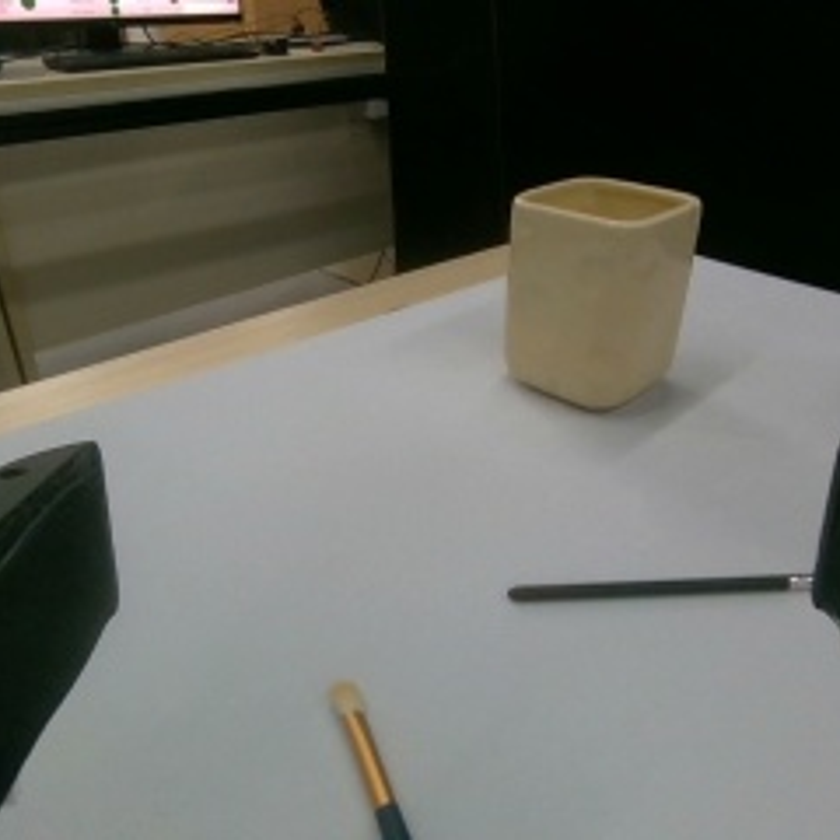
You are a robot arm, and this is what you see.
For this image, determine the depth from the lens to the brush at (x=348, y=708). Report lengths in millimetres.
Somewhere near 254 mm.
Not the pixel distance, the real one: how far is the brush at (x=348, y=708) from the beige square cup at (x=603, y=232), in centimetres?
Roughly 25.5 cm.
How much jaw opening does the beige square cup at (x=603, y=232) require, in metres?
Around 0.095 m, I'd say.
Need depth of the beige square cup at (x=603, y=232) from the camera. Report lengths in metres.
0.375 m.
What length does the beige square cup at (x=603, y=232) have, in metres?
Estimated 0.138 m.
